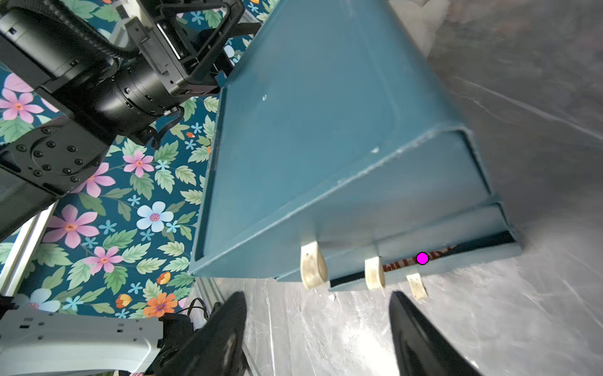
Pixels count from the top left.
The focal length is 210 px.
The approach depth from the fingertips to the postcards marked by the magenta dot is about 7 centimeters.
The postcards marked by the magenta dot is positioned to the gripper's right.
